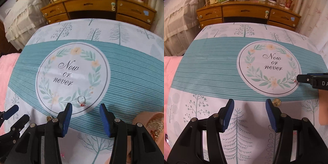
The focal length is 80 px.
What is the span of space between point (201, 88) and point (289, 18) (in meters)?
0.945

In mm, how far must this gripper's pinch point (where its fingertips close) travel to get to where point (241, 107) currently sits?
42

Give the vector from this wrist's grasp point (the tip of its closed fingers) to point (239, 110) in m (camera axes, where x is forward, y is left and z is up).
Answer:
(0.026, 0.020, -0.031)

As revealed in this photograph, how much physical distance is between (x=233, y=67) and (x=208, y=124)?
159 mm

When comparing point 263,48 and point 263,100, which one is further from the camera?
point 263,48

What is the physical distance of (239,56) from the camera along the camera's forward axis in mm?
216

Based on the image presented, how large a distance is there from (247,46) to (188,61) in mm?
217

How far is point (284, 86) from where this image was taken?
18.1 centimetres

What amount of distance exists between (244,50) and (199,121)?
8.56 inches

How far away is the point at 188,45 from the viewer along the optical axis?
82.0 cm

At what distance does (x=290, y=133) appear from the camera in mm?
48

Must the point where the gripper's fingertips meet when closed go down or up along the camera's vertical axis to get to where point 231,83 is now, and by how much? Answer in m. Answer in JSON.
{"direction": "up", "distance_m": 0.027}

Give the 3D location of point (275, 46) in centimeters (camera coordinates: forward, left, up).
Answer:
(24.3, -10.4, 12.7)

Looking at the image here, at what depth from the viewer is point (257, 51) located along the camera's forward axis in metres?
0.228

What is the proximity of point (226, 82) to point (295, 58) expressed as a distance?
24.0cm

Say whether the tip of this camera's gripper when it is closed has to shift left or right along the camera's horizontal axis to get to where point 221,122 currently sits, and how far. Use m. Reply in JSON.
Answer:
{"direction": "left", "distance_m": 0.034}

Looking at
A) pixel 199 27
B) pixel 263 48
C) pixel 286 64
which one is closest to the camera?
pixel 286 64

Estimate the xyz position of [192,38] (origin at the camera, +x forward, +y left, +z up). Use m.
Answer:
(0.752, 0.747, 0.585)

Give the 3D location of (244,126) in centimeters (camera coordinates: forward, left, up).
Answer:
(14.3, 0.3, -9.4)

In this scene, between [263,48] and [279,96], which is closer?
[279,96]

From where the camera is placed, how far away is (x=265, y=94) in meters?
0.173

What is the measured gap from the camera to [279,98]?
16.9cm

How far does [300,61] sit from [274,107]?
0.756ft

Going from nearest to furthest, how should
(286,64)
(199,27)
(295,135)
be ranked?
1. (295,135)
2. (286,64)
3. (199,27)

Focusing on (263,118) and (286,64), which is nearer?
(263,118)

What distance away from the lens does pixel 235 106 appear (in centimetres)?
16.1

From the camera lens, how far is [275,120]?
70 mm
